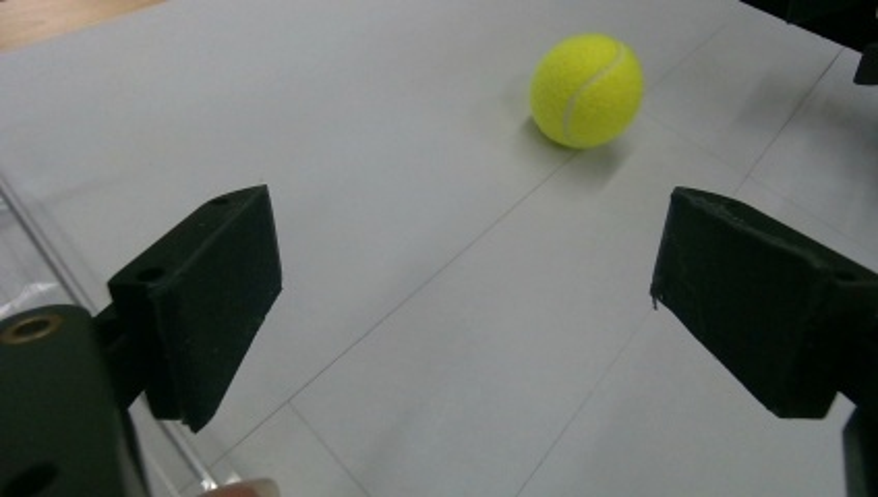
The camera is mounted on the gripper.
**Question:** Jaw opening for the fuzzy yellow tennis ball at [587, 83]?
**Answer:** 2.4 in

